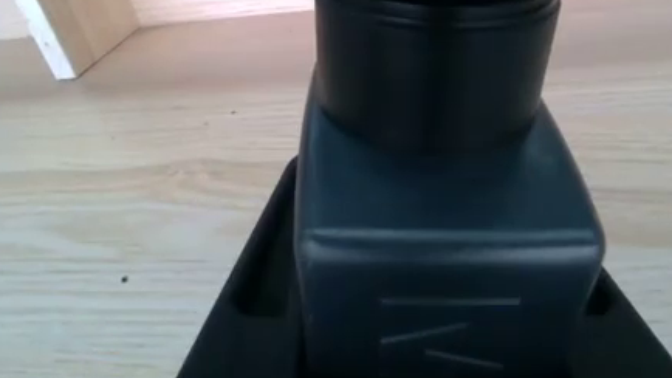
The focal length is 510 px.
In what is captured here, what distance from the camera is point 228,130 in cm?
28.6

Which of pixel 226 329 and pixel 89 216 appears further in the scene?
pixel 89 216

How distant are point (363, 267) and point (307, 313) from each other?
0.012 m

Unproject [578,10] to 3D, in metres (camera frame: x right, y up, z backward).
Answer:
(0.167, 0.123, -0.336)

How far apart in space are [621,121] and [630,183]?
0.149ft

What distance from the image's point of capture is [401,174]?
6.9 centimetres

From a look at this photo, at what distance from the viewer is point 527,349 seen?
0.069 m

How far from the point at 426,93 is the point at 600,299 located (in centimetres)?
5.0

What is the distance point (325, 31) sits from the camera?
7.0cm

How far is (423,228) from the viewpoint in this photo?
0.062 m

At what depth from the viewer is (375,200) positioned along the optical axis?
0.214 feet

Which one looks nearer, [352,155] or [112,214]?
[352,155]

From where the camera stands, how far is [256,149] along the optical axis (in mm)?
264

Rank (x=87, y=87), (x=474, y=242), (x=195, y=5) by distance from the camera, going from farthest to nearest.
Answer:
(x=195, y=5)
(x=87, y=87)
(x=474, y=242)

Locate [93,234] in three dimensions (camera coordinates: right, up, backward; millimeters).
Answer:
(-108, -21, -234)

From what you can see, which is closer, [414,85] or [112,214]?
[414,85]

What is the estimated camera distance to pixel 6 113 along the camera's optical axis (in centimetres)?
37.0

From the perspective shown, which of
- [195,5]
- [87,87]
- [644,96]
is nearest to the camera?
[644,96]

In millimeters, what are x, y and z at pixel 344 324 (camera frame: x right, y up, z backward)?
(1, -18, -68)

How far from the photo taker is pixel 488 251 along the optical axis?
6.0cm

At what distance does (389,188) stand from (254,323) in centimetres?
3.2

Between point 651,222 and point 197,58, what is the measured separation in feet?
1.042
